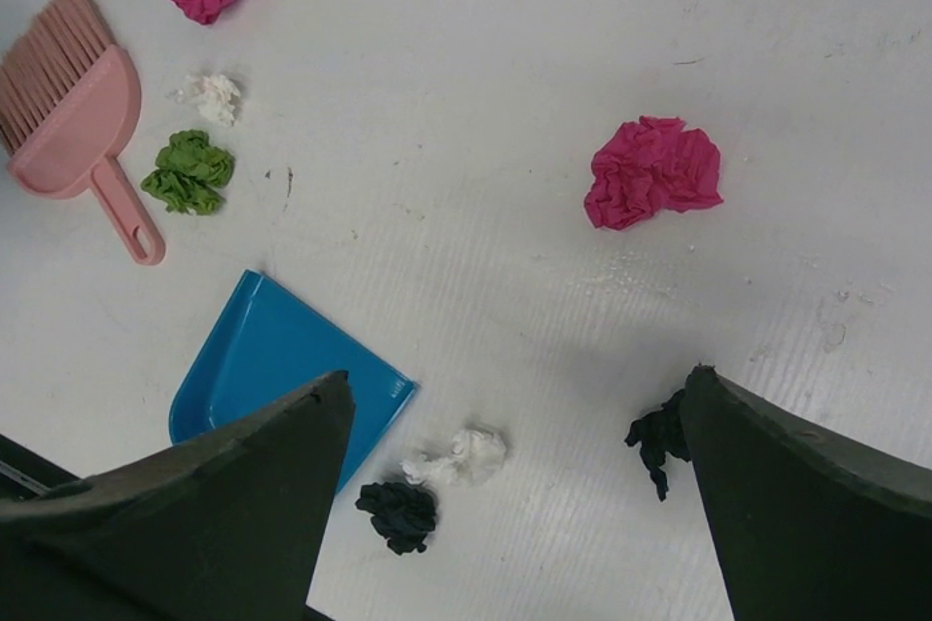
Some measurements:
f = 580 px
the pink brush/the brush handle closer to jaws = brush handle
the small black scrap at (397,503) horizontal offset from tool tip (cm) = 6.4 to the left
the blue dustpan left or right of hand = left
TCP to the blue dustpan along tool axis (cm) = 12.1
forward gap from fingertips along the tool axis to the small black scrap at (397,503) (cm) = 3.5
